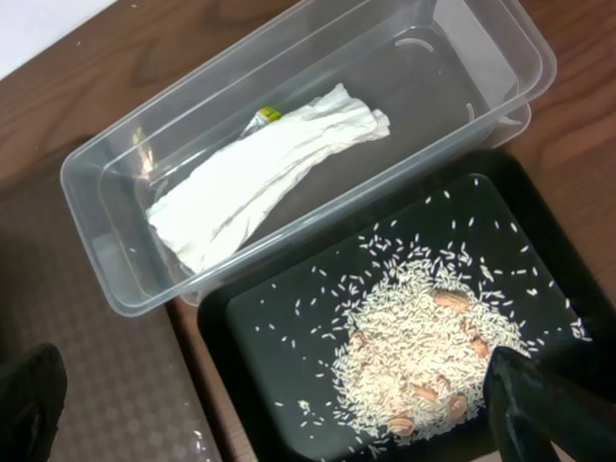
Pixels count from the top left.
### From this vantage point, how far off is point (x=150, y=331)?
roughly 383 mm

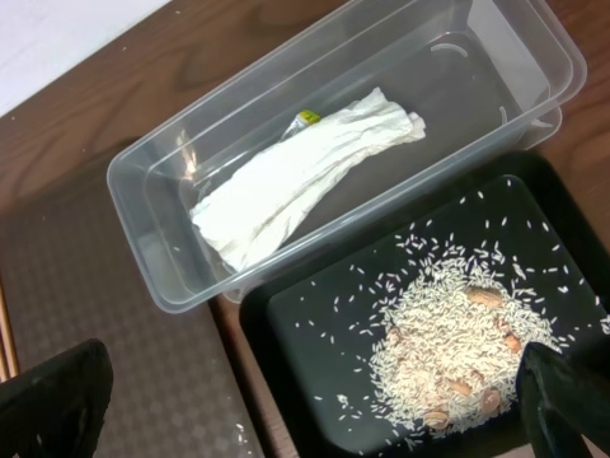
### From this vantage point, how far off is point (x=375, y=150)?
roughly 347 mm

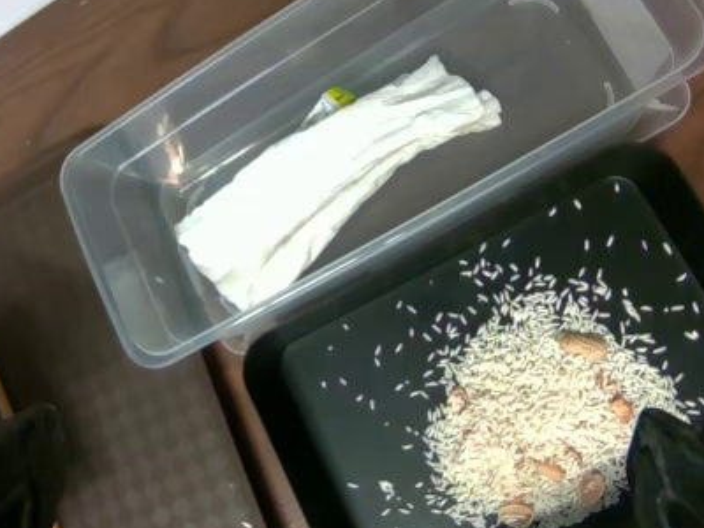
### From this vantage point, how far off is point (x=13, y=326)?
roughly 431 mm

